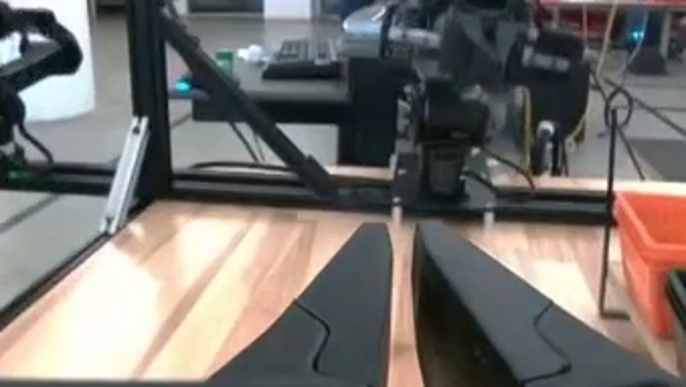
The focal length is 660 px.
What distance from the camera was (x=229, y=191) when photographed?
85.2 cm

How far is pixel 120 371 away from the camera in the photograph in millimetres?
509

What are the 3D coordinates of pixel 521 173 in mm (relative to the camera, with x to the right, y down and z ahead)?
(244, -29, 894)

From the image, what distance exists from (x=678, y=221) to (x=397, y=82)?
0.742m

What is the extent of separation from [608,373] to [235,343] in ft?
1.678

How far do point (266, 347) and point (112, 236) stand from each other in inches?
28.78

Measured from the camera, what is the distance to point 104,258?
2.273ft

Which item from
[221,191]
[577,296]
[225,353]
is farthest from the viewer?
[221,191]

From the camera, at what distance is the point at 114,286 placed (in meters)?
0.636

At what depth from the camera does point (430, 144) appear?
786 mm

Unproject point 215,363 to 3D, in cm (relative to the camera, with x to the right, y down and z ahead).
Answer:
(-10.0, 13.2, 52.1)

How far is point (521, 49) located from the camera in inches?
23.47

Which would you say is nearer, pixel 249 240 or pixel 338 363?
pixel 338 363

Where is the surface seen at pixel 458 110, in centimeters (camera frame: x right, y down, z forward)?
(13.5, -9.8, 75.8)

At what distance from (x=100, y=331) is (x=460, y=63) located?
1.288 feet

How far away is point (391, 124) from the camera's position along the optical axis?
1.236 meters

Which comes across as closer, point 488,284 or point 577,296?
point 488,284

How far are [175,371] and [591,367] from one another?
19.17 inches

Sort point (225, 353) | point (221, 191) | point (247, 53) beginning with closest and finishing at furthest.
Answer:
point (225, 353) < point (221, 191) < point (247, 53)

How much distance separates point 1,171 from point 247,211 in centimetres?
36.5

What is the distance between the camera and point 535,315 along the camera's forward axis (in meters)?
0.072

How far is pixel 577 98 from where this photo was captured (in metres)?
0.620

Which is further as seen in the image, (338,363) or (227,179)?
(227,179)
